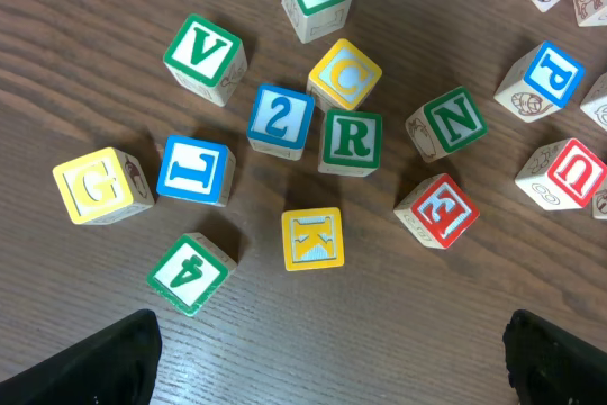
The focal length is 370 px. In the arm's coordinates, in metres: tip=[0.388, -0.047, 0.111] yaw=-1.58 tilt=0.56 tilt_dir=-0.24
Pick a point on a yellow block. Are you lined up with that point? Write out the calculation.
Yellow block: pixel (313, 243)
Where the gripper would land: (299, 279)
Offset right in the image: about 0.005 m
Offset up in the image: about 0.022 m
Image right, in the arm's axes = (cos(yaw), sin(yaw)) = (cos(-1.58), sin(-1.58)) = (-0.009, -1.000)
Image up, in the arm's axes = (-sin(yaw), cos(yaw)) = (1.000, -0.009)
Move = offset right * image right + offset up * image up = 0.005 * (-0.009, -1.000) + 0.022 * (1.000, -0.009) = (0.022, -0.005) m
New position = tip + move = (0.388, -0.047) + (0.022, -0.005) = (0.410, -0.052) m
Distance to move = sqrt(0.022^2 + (-0.005)^2) = 0.023 m
Lined up (within 0.02 m)? 0.023 >= 0.02, so no
